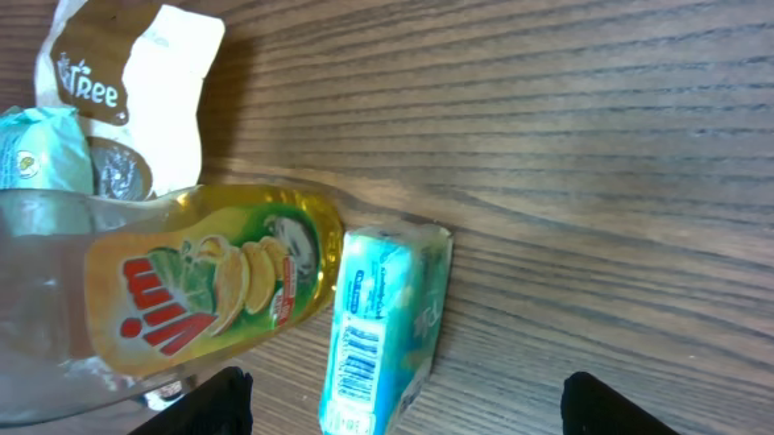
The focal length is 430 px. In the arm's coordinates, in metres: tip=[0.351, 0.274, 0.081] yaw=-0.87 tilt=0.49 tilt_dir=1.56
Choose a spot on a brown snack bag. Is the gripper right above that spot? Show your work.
Brown snack bag: pixel (124, 57)
Going straight down, the gripper lands at: (500, 297)
Gap right in the image ≈ -0.173 m
Gap up in the image ≈ 0.105 m
Image right, in the arm's axes = (cos(yaw), sin(yaw)) = (cos(-0.87), sin(-0.87)) = (0.645, -0.764)
Image up, in the arm's axes = (-sin(yaw), cos(yaw)) = (0.764, 0.645)
Move = gap right · image right + gap up · image up = -0.173 · (0.645, -0.764) + 0.105 · (0.764, 0.645) = (-0.031, 0.200) m
Target = tip + move = (0.351, 0.274) + (-0.031, 0.200) = (0.320, 0.474) m
Distance to move = √((-0.031)² + 0.200²) = 0.202 m
Lined up (within 0.02 m)? 0.202 ≥ 0.02, so no
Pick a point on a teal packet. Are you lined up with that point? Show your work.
Teal packet: pixel (397, 255)
Going straight down, the gripper lands at: (500, 297)
Gap right in the image ≈ -0.024 m
Gap up in the image ≈ 0.024 m
Image right, in the arm's axes = (cos(yaw), sin(yaw)) = (cos(-0.87), sin(-0.87)) = (0.645, -0.764)
Image up, in the arm's axes = (-sin(yaw), cos(yaw)) = (0.764, 0.645)
Move = gap right · image right + gap up · image up = -0.024 · (0.645, -0.764) + 0.024 · (0.764, 0.645) = (0.003, 0.034) m
Target = tip + move = (0.351, 0.274) + (0.003, 0.034) = (0.354, 0.308) m
Distance to move = √(0.003² + 0.034²) = 0.034 m
Lined up (within 0.02 m)? 0.034 ≥ 0.02, so no
